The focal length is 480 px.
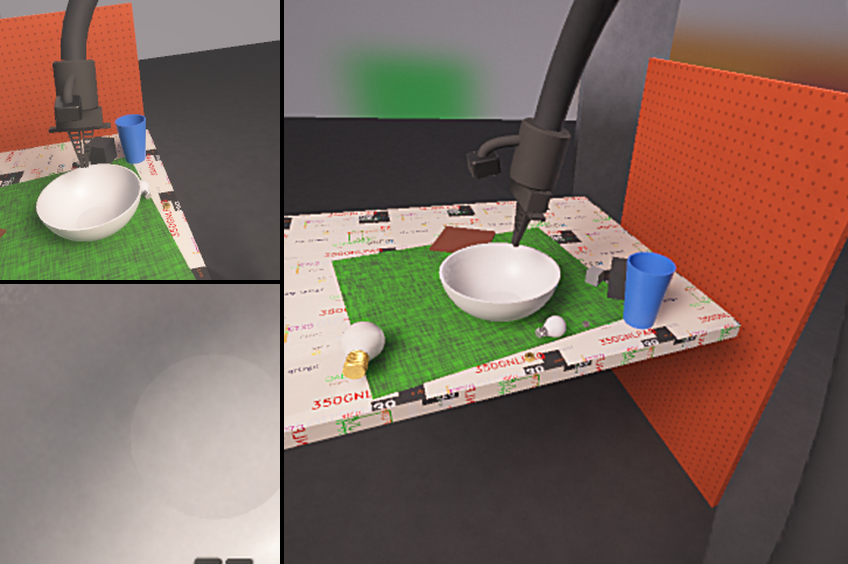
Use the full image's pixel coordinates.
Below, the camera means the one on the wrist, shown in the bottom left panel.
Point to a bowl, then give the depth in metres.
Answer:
[197, 413], 0.215 metres

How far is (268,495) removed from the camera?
213 millimetres

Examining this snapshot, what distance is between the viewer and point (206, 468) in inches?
8.51

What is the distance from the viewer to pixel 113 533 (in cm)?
21.4

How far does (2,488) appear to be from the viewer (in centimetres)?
19.4
